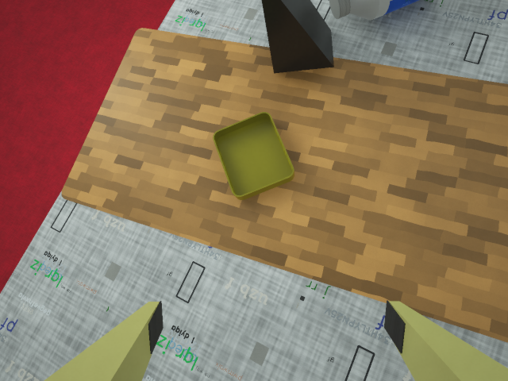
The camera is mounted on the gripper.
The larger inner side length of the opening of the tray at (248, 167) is 0.083 metres.
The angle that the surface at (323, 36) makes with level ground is 62 deg.
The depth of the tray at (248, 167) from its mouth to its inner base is 0.013 metres.
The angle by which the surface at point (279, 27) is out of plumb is 0 deg.
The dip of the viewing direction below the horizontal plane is 72 deg.
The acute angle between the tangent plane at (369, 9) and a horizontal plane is 88 deg.
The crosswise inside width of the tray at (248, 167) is 0.069 metres.
